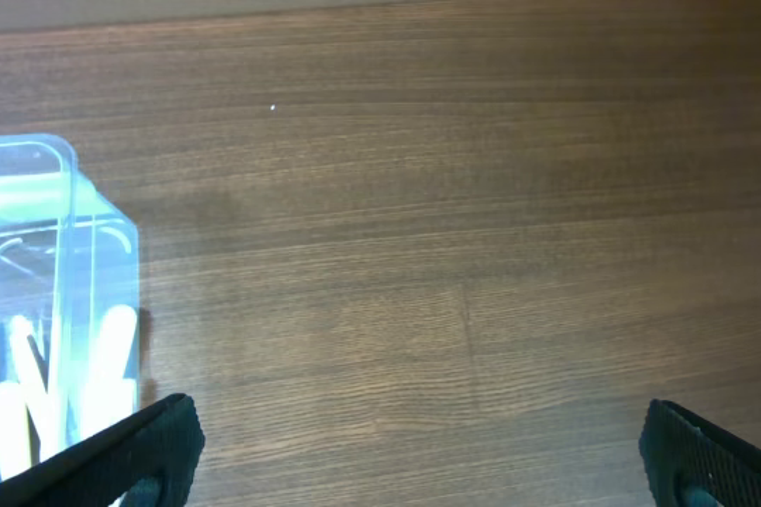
Q: How far is it, along the gripper's heading, from the fingertips to the container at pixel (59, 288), in m?
A: 0.135 metres
Q: For alignment with the container, what lateral step should the arm take, in m?
A: 0.190 metres left
